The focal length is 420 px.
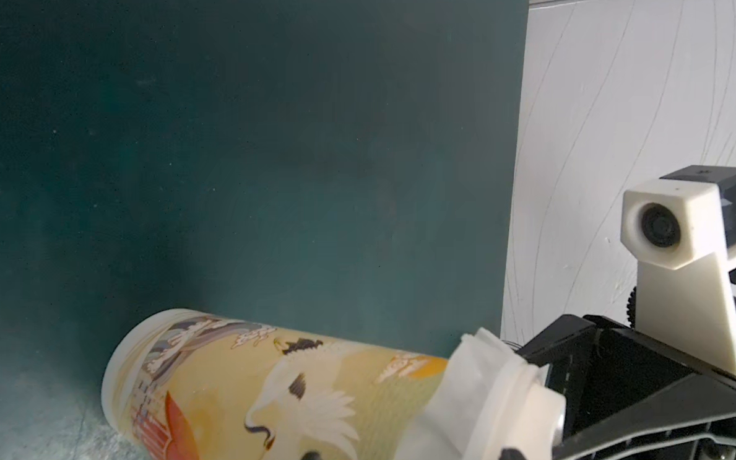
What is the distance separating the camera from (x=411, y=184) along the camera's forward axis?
15.58 inches

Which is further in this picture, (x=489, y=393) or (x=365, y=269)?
(x=365, y=269)

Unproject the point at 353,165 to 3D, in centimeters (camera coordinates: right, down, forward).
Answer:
(-0.9, -4.5, 31.7)

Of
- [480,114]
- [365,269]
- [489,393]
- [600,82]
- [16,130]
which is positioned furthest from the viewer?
[600,82]

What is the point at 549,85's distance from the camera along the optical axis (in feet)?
2.245

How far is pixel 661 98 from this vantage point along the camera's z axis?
1.968ft

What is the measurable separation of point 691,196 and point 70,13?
0.240m

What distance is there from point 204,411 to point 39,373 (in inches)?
3.06

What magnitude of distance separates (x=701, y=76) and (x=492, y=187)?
0.349 m

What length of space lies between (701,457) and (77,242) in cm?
25.2

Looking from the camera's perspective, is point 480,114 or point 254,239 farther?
point 480,114

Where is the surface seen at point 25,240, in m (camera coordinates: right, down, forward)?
(-0.123, 0.004, 0.165)

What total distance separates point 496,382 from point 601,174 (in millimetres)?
654

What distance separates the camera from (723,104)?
0.558 meters

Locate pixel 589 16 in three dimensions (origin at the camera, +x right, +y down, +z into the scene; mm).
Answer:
(364, -326, 657)

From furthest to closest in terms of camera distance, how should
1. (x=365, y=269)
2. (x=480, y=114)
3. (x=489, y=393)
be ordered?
(x=480, y=114)
(x=365, y=269)
(x=489, y=393)

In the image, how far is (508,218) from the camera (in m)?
0.680

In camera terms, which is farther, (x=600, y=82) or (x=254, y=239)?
(x=600, y=82)

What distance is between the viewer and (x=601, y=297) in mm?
634

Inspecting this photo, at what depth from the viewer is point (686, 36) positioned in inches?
23.09

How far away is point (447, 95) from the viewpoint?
0.441 m

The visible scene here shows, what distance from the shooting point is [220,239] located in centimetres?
23.2

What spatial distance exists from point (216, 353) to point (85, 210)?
0.079 meters
